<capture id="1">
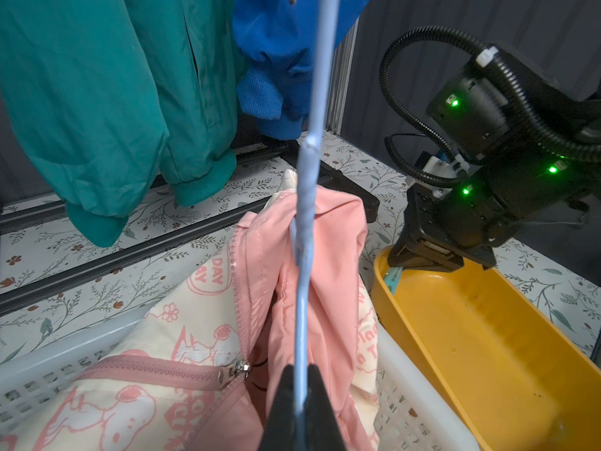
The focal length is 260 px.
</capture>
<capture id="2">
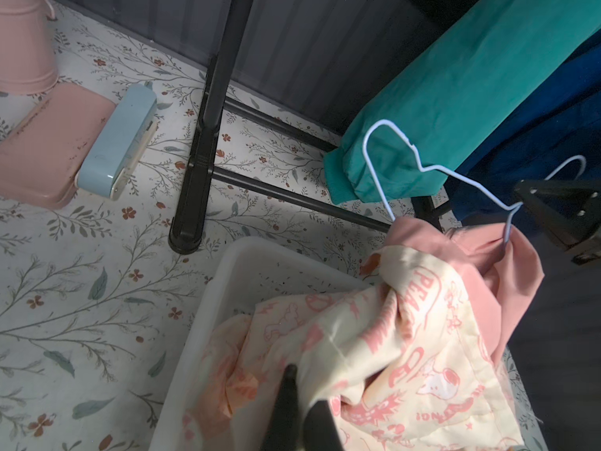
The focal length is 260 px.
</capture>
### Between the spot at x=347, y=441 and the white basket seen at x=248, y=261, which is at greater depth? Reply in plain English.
From the camera's viewpoint, the farther of the spot at x=347, y=441 and the white basket seen at x=248, y=261 is the white basket seen at x=248, y=261.

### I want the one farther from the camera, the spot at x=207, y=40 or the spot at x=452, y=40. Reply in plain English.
Of the spot at x=207, y=40 and the spot at x=452, y=40, the camera is farther from the spot at x=207, y=40.

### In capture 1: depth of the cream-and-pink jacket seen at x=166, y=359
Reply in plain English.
The camera is separated from the cream-and-pink jacket seen at x=166, y=359 by 0.189 meters.

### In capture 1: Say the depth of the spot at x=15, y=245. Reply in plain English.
From where the picture was taken, the spot at x=15, y=245 is about 0.387 meters away.

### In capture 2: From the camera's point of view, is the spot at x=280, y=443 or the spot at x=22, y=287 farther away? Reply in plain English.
When the spot at x=22, y=287 and the spot at x=280, y=443 are compared by camera distance, the farther is the spot at x=22, y=287.

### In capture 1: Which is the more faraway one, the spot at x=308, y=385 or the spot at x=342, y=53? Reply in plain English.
Checking the spot at x=308, y=385 against the spot at x=342, y=53, the farther from the camera turns out to be the spot at x=342, y=53.

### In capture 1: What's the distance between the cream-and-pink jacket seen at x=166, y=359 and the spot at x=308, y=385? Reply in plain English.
The segment joining the cream-and-pink jacket seen at x=166, y=359 and the spot at x=308, y=385 has a length of 0.153 meters.

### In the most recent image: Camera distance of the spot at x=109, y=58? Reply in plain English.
The depth of the spot at x=109, y=58 is 0.427 meters.

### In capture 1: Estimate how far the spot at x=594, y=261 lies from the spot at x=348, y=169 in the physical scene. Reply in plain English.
Straight-line distance, the spot at x=348, y=169 to the spot at x=594, y=261: 0.478 meters.

